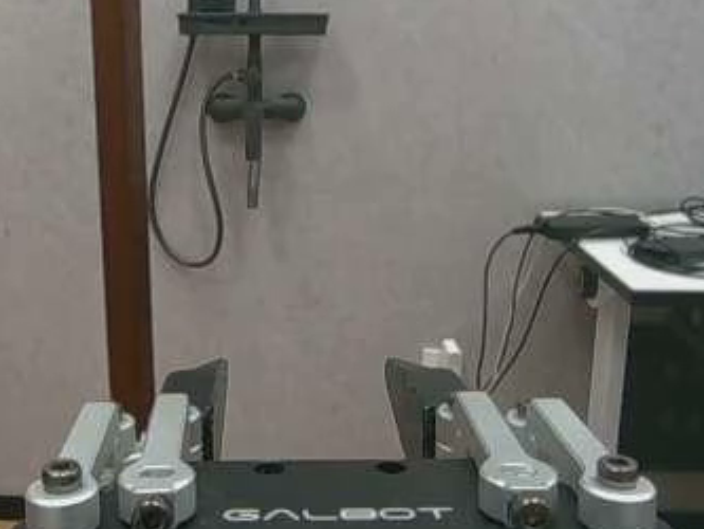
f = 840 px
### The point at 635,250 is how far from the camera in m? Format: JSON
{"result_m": 1.42}

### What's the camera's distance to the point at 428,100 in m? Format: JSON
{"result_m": 1.69}

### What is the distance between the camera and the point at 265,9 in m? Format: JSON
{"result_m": 1.62}

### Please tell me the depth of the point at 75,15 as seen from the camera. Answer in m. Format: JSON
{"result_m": 1.58}

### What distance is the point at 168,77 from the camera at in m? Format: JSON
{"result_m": 1.64}

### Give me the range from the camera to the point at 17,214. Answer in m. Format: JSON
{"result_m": 1.71}

